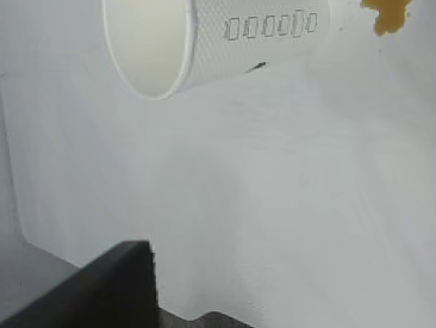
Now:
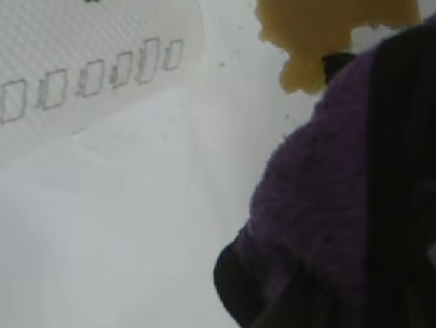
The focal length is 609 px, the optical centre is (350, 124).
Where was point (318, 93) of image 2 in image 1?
[397, 31]
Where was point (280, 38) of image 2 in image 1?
[372, 3]
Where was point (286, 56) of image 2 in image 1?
[377, 13]
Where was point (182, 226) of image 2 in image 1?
[325, 143]
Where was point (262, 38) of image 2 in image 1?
[362, 6]
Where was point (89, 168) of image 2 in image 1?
[267, 119]
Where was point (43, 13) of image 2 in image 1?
out of view
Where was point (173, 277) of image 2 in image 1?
[321, 180]
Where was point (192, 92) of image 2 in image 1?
[325, 52]
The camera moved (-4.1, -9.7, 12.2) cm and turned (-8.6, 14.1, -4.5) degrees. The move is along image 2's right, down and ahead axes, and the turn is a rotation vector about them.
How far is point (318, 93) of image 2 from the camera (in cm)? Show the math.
In image 1: (397, 31)
Lens distortion: small
With the camera's turn undone = (397, 31) rotated by (8.6, -14.1, 4.5) degrees = (256, -69)
Shift in y = -69 - 93 = -162 px
Pixels from centre = -69 - 124 = -193 px
Depth = (focal length × move down - pixels from centre × move ahead) / shift = (609 × (-9.7) - (-193) × 12.2) / (-162) = (-5907.3 - (-2354.6)) / (-162) = -3552.7 / (-162) = 21.9 cm
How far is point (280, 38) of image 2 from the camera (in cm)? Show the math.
In image 1: (372, 3)
Lens distortion: small
With the camera's turn undone = (372, 3) rotated by (8.6, -14.1, 4.5) degrees = (232, -103)
Shift in y = -103 - 38 = -141 px
Pixels from centre = -103 - 124 = -227 px
Depth = (focal length × move down - pixels from centre × move ahead) / shift = (609 × (-9.7) - (-227) × 12.2) / (-141) = (-5907.3 - (-2769.4)) / (-141) = -3137.9 / (-141) = 22.3 cm
